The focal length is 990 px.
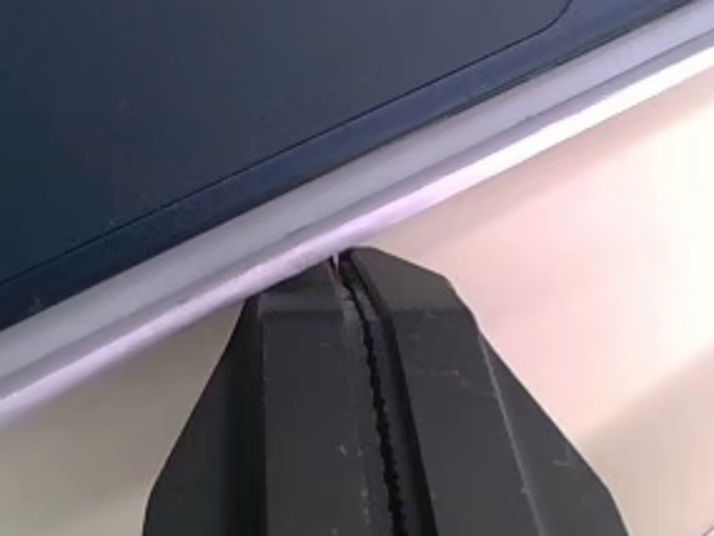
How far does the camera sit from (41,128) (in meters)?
0.079

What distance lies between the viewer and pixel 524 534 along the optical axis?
63 millimetres

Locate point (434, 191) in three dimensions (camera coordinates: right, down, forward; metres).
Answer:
(0.007, -0.007, 0.097)

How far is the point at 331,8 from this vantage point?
3.54 inches

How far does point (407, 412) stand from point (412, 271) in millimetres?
17

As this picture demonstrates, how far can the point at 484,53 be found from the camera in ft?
0.323

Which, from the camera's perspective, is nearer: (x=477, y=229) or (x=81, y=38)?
(x=81, y=38)

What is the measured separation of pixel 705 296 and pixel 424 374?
7.9cm

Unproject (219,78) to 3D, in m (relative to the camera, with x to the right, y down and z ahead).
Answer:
(-0.012, -0.017, 0.086)

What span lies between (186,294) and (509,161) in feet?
0.117

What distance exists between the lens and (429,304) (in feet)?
0.262

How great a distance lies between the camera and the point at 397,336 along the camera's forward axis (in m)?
0.076

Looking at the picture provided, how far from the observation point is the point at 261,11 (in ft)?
0.285

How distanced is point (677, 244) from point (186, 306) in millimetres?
76

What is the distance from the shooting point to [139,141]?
0.273ft

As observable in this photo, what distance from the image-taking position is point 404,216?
9.6cm

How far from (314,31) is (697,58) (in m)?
0.047

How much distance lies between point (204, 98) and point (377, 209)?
0.77 inches

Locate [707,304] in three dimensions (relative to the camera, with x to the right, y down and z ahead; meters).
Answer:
(0.047, 0.005, 0.140)
